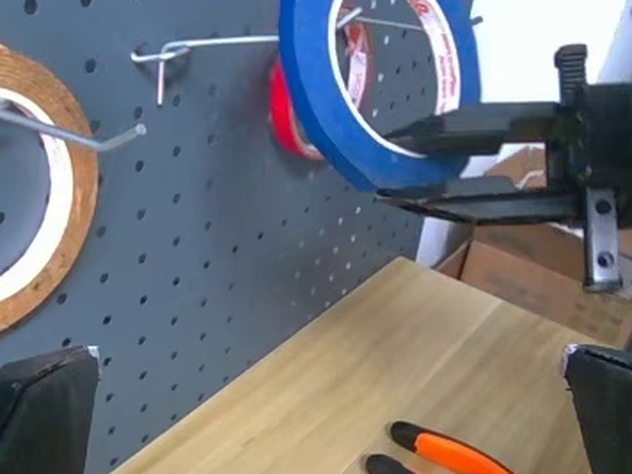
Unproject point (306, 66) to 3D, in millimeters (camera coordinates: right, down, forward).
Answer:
(-4, -62, 262)

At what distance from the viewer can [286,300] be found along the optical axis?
18.40 inches

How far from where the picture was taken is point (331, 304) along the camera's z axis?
530mm

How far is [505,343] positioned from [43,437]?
47.3 centimetres

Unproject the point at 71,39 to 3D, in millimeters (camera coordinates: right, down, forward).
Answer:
(-89, -71, 256)

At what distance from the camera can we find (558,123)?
0.962 ft

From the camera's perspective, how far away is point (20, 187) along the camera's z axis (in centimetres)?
25.7

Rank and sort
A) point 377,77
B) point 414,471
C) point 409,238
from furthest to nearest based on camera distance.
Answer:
point 409,238 → point 377,77 → point 414,471

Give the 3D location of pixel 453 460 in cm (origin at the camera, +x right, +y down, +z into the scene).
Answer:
(8.0, 13.1, 40.1)

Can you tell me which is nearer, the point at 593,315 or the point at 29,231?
the point at 29,231

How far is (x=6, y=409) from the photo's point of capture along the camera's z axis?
7.2cm

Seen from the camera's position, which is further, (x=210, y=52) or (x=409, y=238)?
(x=409, y=238)

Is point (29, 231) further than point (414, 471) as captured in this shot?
No

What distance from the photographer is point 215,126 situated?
0.34 metres

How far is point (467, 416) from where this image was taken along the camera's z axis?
443 mm

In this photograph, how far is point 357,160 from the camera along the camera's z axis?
278mm

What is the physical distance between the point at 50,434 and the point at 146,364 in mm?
289

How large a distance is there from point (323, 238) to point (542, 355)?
182 millimetres

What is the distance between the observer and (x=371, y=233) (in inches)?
21.43

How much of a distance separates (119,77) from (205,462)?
0.22 metres

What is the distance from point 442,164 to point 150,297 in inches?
6.06

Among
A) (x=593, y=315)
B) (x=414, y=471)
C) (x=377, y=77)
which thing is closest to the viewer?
(x=414, y=471)

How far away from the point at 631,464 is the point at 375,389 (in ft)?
1.23
